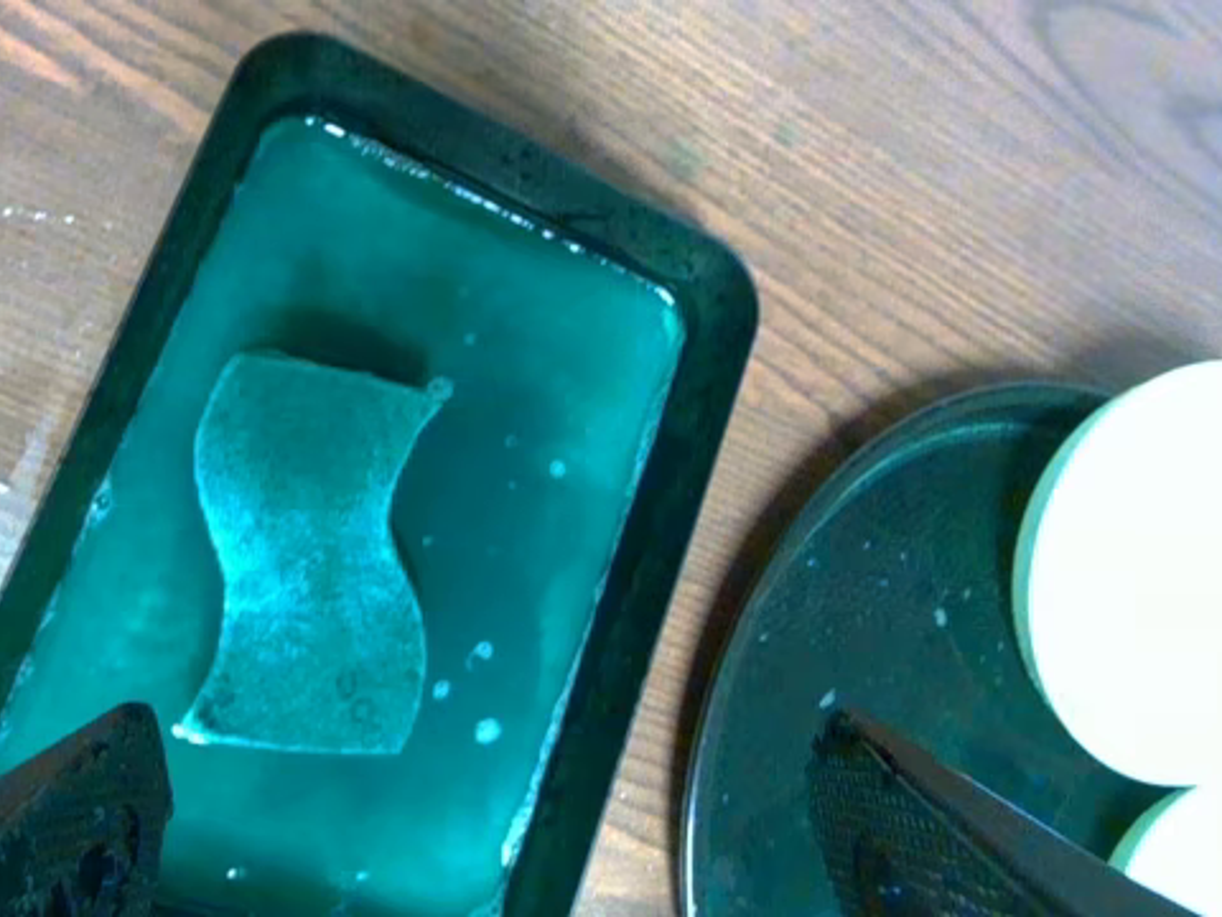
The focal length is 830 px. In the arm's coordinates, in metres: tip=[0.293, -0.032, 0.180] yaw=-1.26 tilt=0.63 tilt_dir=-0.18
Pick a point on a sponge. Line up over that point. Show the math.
Sponge: pixel (306, 587)
Where the gripper would land: (311, 616)
Offset right in the image ≈ -0.001 m
Offset up in the image ≈ 0.009 m
Image right, in the arm's axes = (cos(yaw), sin(yaw)) = (cos(-1.26), sin(-1.26)) = (0.306, -0.952)
Image up, in the arm's axes = (-sin(yaw), cos(yaw)) = (0.952, 0.306)
Move = offset right · image right + offset up · image up = -0.001 · (0.306, -0.952) + 0.009 · (0.952, 0.306) = (0.008, 0.004) m
Goal = tip + move = (0.293, -0.032) + (0.008, 0.004) = (0.301, -0.028) m
Distance to move = √(0.008² + 0.004²) = 0.009 m
Already lined up (within 0.02 m)? 0.009 < 0.02, so yes
